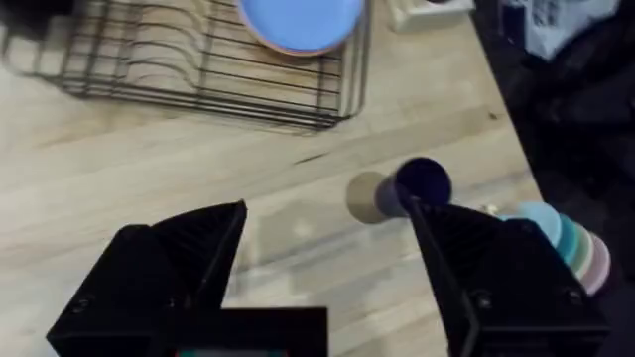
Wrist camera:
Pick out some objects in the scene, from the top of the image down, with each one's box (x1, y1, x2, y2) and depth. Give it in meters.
1. blue plate: [237, 0, 364, 52]; 0.519 m
2. black wire dish rack: [31, 0, 372, 130]; 0.519 m
3. dark blue cup: [375, 158, 451, 217]; 0.474 m
4. pastel plastic cup: [571, 224, 594, 280]; 0.430 m
5. pastel plastic cup: [580, 233, 611, 296]; 0.439 m

